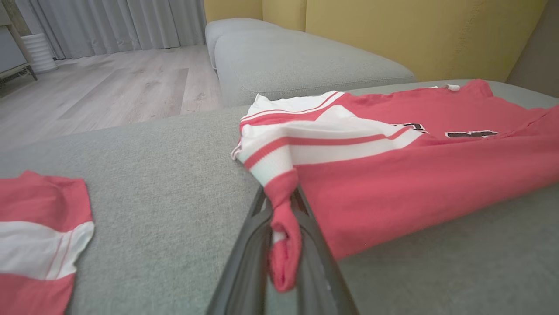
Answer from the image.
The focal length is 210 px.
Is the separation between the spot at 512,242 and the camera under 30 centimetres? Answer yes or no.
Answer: Yes
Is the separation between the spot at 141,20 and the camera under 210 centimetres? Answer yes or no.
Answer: No
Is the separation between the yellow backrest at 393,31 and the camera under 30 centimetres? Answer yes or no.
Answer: No
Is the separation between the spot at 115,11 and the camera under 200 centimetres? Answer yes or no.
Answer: No
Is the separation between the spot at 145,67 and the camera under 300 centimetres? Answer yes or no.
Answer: Yes
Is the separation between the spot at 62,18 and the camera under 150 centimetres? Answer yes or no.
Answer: No
